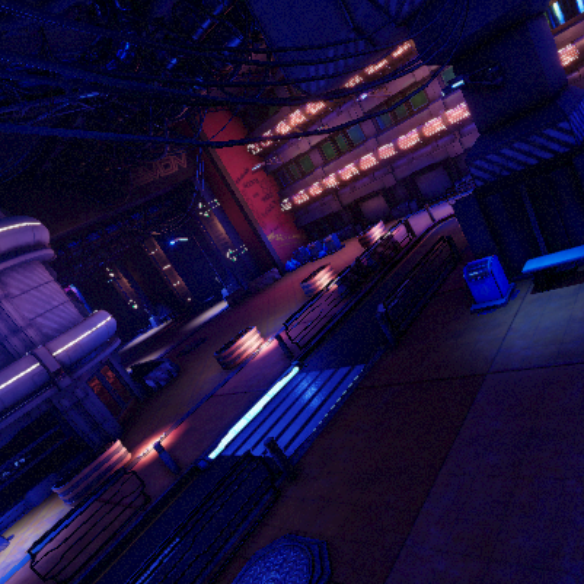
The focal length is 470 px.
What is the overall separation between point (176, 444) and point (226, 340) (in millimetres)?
10681

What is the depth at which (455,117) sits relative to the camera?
1017 inches

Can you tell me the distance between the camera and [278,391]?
15.4 metres

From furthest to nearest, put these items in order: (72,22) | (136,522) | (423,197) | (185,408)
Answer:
(423,197) > (185,408) > (136,522) > (72,22)

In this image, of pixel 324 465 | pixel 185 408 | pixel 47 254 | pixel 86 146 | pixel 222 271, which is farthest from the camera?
pixel 222 271

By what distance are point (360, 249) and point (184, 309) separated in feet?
76.6

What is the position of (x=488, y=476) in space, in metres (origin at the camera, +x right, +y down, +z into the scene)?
(3.09, 2.91, 6.79)

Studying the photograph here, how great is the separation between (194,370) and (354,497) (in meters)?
16.5

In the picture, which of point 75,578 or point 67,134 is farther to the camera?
point 75,578

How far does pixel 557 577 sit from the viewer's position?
15.9 ft

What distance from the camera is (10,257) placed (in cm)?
1917

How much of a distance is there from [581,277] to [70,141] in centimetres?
2452

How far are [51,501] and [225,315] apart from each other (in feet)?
58.0

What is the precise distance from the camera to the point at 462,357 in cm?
1048

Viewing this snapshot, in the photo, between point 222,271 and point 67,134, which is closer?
point 67,134

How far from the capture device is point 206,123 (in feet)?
113

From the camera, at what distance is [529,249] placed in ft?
39.2

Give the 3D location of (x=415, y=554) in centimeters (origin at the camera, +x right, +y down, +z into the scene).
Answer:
(179, 378, 631)

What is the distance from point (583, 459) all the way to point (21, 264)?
20423mm

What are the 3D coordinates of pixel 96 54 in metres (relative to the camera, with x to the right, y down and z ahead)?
(-5.58, -6.93, 15.13)

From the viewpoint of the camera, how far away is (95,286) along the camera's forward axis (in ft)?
183

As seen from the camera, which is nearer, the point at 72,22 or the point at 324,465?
the point at 72,22

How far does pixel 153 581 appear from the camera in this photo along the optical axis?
32.1 ft
